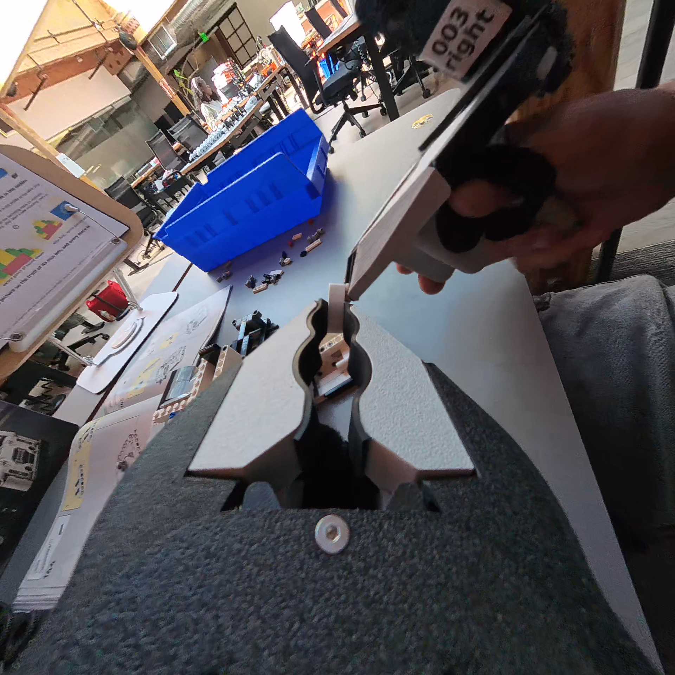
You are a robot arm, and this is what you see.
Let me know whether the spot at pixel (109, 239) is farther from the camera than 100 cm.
Nope.

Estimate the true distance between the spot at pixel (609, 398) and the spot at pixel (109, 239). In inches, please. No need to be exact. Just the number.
27

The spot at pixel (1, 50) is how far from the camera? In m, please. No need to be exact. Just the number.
4.08

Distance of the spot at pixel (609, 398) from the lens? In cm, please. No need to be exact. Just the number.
26

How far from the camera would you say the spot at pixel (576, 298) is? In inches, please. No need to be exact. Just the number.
13

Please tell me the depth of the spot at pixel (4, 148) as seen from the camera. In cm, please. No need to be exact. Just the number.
45

